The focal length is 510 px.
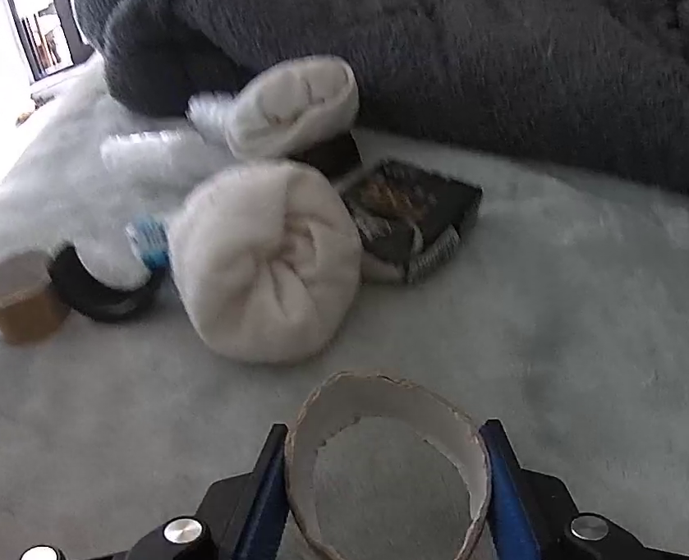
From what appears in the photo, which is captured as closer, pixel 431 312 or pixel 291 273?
pixel 291 273

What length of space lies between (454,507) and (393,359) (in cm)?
5.7

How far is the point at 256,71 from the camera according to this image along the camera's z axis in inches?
12.49

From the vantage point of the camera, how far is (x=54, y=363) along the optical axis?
17.8 centimetres

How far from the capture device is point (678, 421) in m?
0.135

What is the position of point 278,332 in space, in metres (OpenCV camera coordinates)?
(-0.021, 0.017, 0.162)

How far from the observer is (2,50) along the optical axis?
1690mm

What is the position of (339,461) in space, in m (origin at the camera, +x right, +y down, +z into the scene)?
(-0.002, 0.053, 0.142)

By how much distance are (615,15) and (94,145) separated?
38.4 centimetres

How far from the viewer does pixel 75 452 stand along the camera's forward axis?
0.148m

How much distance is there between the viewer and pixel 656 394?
14.5cm

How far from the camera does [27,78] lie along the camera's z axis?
1.927 meters

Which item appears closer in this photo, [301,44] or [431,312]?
[431,312]

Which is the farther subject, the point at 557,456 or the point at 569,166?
the point at 569,166

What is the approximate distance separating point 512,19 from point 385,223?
16.5 centimetres

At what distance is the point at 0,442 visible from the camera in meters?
0.151

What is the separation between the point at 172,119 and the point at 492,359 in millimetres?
317

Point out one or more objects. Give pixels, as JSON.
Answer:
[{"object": "torn cardboard ring", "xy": [388, 488]}]
